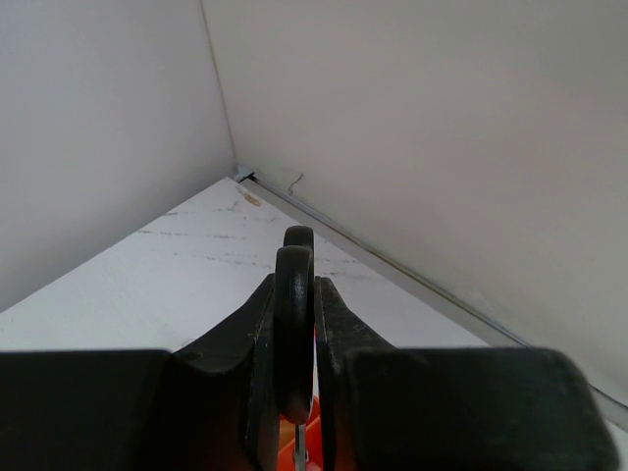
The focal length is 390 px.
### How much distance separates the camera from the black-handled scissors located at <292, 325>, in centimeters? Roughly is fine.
Depth: 11 cm.

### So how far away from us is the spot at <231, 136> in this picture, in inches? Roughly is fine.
The depth is 20 in.

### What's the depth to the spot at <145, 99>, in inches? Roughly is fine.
16 in, roughly.

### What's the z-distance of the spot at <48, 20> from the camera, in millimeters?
Roughly 311 mm.

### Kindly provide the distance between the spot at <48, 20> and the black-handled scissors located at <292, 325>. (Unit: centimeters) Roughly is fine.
36 cm or so.

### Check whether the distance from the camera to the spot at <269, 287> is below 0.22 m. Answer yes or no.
yes

